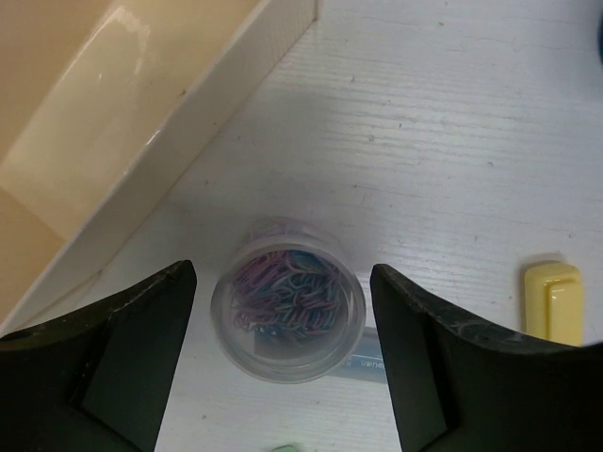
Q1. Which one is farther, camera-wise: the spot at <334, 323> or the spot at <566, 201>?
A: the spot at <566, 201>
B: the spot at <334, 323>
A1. A

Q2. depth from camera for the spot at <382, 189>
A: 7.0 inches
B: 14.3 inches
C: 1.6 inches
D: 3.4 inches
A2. A

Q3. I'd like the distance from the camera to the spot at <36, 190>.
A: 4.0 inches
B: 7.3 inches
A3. B

